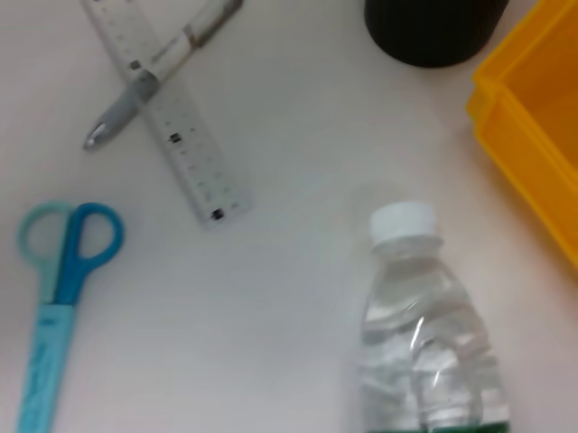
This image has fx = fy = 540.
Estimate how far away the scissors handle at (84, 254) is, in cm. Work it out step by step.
Real span: about 2.3 cm
Opposite edges: (65, 251), (110, 259)
Span in pixels = sqrt((110 - 65)^2 + (259 - 251)^2) = 46 px
Distance = focal length * real span / span in pixels = 540 * 2.3 / 46 = 27.0 cm
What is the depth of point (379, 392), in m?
0.25
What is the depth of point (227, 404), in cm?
26.1
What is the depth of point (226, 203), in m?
0.29
